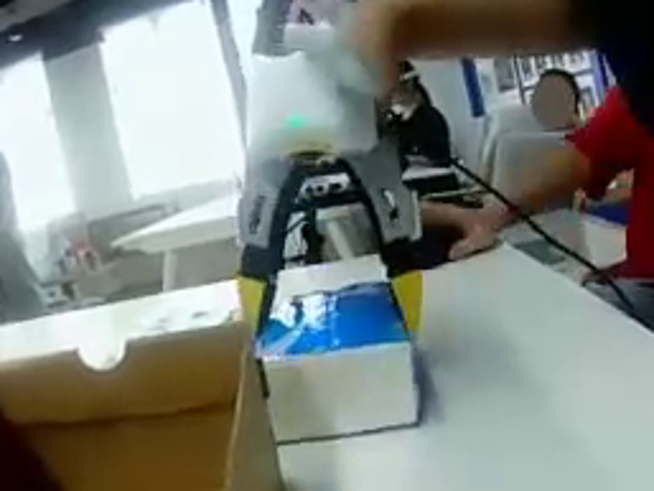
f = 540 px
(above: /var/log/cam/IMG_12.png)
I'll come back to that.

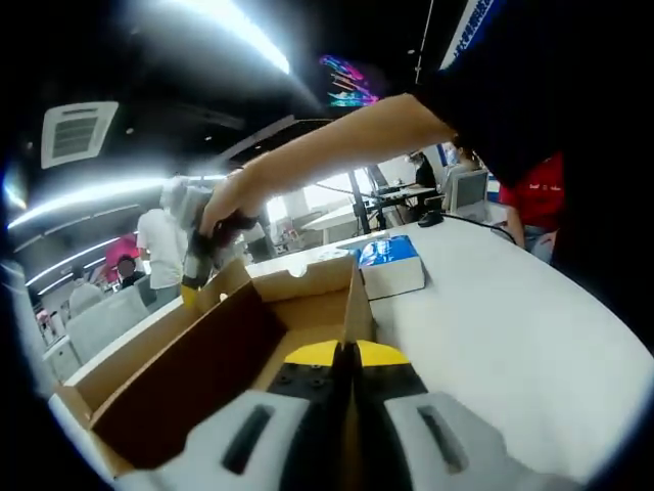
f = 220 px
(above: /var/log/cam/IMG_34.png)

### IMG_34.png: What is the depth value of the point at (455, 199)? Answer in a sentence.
The picture puts the point at (455, 199) at a depth of 149 cm.

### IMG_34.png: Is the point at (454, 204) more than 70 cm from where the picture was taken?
yes

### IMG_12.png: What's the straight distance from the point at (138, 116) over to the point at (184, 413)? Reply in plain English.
Straight-line distance, the point at (138, 116) to the point at (184, 413): 430 cm.

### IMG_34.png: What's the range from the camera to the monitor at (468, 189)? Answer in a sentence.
The depth of the monitor at (468, 189) is 144 cm.

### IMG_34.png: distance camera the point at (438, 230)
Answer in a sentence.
The estimated depth of the point at (438, 230) from the camera is 61 cm.

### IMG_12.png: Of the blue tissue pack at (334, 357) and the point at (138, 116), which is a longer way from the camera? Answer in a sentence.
Depth comparison of the blue tissue pack at (334, 357) and the point at (138, 116): the farther is the point at (138, 116).

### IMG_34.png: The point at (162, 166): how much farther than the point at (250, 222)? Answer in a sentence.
The depth gap between the point at (250, 222) and the farther point at (162, 166) is 256 cm.

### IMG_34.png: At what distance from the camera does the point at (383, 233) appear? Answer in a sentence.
From the lens, the point at (383, 233) is about 78 cm away.

